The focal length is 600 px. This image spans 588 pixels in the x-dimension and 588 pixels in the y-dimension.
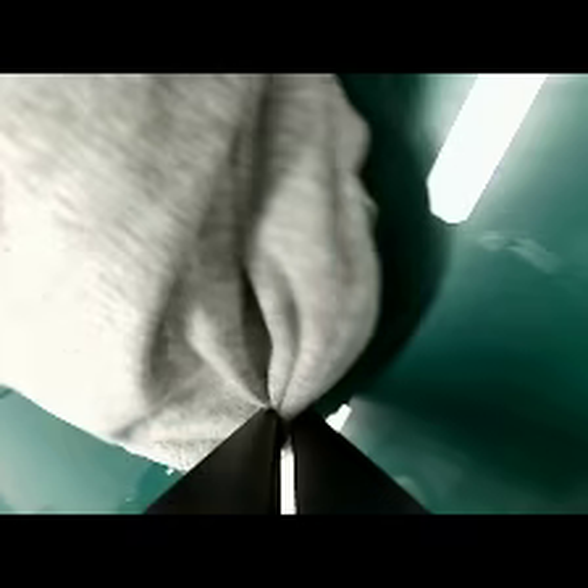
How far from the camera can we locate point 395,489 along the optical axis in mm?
111

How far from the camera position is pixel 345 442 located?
134mm

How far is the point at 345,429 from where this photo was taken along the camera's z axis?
166mm

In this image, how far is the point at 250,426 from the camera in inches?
5.72
